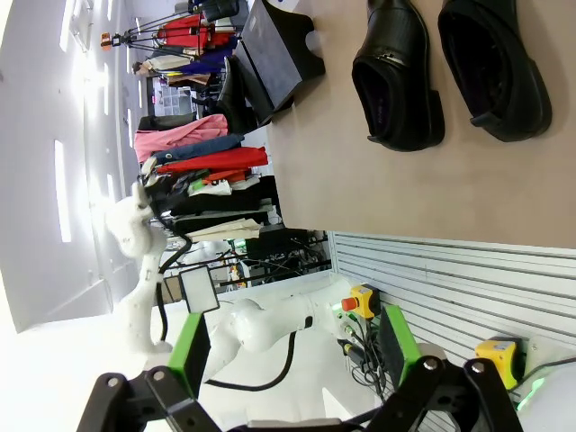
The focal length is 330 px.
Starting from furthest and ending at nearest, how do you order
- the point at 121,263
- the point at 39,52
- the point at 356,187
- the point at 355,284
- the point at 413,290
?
the point at 121,263 > the point at 39,52 > the point at 355,284 > the point at 413,290 > the point at 356,187

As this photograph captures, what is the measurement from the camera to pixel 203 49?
4.277 m

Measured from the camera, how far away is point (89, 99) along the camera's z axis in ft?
13.727

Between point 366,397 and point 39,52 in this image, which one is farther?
point 39,52

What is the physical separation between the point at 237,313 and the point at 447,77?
2.765 ft

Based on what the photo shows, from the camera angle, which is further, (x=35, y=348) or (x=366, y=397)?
(x=35, y=348)

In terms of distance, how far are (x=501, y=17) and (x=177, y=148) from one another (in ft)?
6.890

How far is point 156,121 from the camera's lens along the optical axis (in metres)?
2.185

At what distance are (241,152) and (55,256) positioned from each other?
8.267 ft

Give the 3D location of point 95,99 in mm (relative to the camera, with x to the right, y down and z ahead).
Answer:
(-3171, -1986, 4428)

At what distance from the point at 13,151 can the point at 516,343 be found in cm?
364.6

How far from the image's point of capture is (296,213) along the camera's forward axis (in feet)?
3.414

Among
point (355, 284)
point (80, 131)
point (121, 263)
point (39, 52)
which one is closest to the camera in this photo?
point (355, 284)

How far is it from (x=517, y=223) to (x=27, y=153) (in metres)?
3.746

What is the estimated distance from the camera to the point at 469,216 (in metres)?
0.383

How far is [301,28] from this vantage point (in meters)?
0.664

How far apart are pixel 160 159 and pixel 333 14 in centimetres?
173.2

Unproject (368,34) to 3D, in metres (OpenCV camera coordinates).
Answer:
(0.110, -0.262, 0.399)

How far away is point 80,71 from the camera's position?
12.516ft

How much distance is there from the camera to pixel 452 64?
0.271 m

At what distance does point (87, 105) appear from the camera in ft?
13.514

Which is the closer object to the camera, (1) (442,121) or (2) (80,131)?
(1) (442,121)

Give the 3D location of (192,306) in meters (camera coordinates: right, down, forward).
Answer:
(-0.390, 0.341, 1.236)
